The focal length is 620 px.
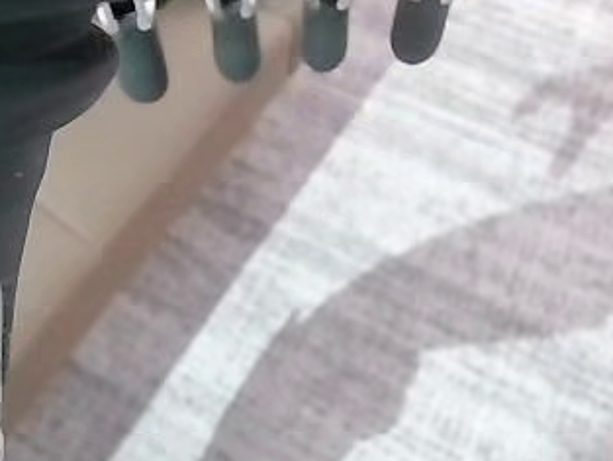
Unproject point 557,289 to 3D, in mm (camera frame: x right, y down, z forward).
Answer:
(200, 46, 520)

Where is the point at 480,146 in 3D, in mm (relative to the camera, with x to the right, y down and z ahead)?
(156, -77, 566)

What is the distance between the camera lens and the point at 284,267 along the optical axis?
52.6cm

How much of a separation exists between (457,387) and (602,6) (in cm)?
40.1

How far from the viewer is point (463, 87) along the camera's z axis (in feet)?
1.931

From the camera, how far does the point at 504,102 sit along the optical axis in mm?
581

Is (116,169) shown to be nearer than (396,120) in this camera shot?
Yes

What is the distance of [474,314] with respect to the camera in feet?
1.681

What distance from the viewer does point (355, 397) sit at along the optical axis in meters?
0.488

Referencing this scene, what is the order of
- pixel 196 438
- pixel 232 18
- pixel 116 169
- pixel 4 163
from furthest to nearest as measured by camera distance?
pixel 196 438
pixel 116 169
pixel 232 18
pixel 4 163

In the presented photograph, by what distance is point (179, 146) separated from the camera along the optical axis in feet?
1.186

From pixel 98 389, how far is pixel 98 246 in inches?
7.94

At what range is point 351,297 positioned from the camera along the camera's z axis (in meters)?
0.516

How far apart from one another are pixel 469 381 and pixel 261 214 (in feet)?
0.698

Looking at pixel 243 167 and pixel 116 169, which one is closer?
pixel 116 169

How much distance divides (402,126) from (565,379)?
0.246 meters

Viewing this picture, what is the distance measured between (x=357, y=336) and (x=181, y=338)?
0.142 metres

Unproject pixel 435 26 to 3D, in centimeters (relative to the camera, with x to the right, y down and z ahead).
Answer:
(3.3, -5.3, 15.9)

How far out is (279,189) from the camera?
21.72 inches

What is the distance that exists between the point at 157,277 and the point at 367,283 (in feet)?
0.580

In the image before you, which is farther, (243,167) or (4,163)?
(243,167)

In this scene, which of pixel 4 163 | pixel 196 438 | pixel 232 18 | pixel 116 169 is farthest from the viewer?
pixel 196 438

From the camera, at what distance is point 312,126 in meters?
0.576
